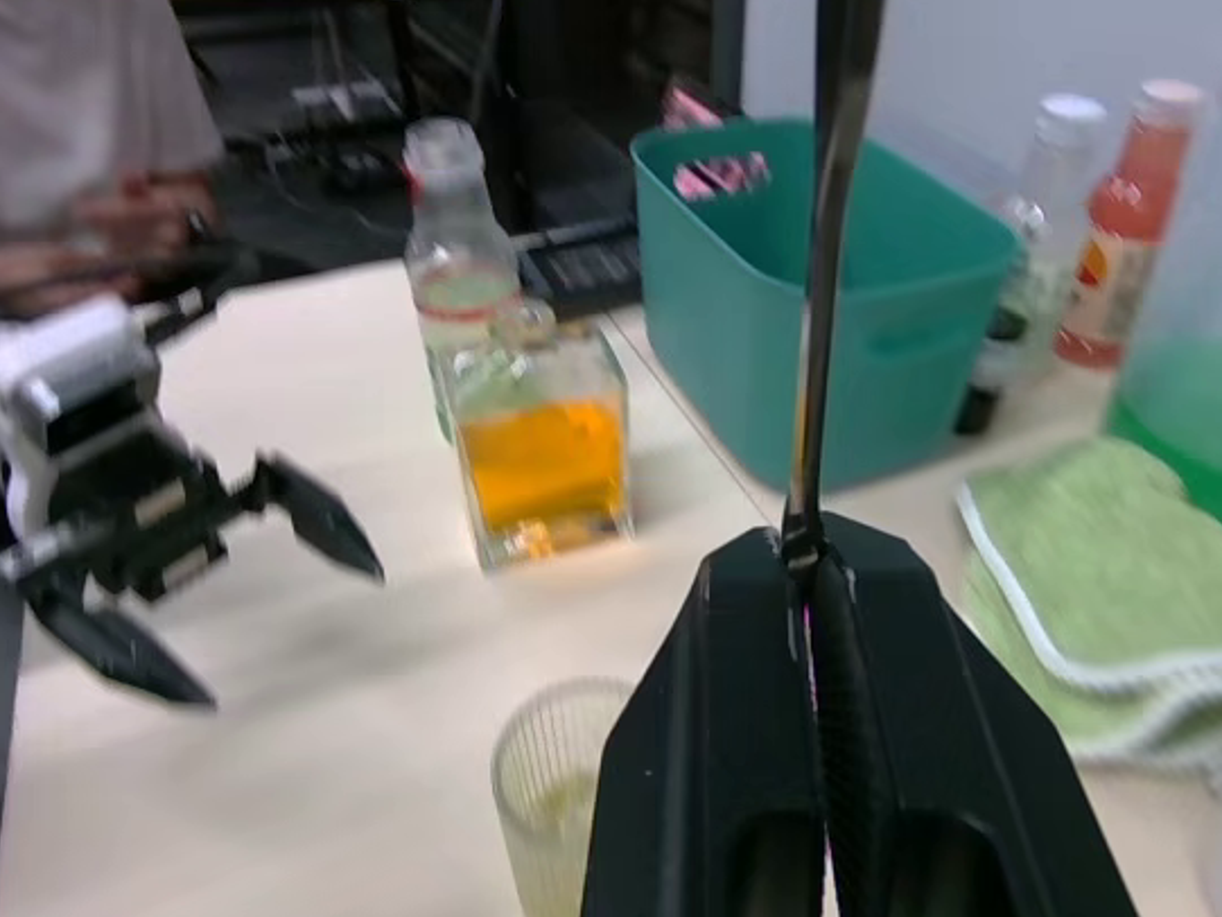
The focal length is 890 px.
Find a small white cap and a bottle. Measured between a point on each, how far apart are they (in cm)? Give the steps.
Small white cap: at (1067, 120), depth ≈ 53.3 cm
Bottle: at (1132, 199), depth ≈ 58.3 cm
Gap across the image ≈ 7.1 cm
Depth gap = 58.3 - 53.3 = 5.0 cm
Straight-line distance = √(gap across the image² + depth gap²) = √(7.1² + 5.0²) = 8.7 cm
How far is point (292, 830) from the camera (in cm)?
37.8
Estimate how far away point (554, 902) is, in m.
0.318
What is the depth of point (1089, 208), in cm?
58.5
